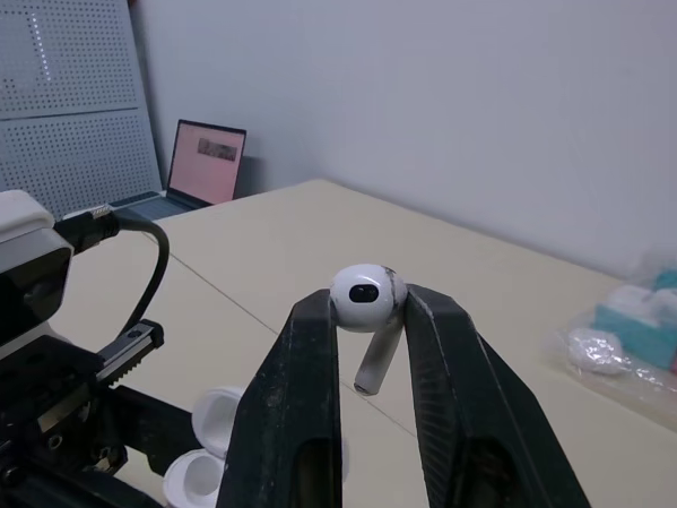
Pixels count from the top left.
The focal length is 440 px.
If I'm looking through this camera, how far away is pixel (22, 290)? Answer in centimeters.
13.3 centimeters.

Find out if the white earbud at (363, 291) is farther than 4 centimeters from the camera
Yep.

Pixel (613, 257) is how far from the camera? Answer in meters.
0.569 meters.

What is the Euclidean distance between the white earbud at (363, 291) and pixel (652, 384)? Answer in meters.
0.394 meters.

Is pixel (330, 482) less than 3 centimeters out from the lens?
Nope.

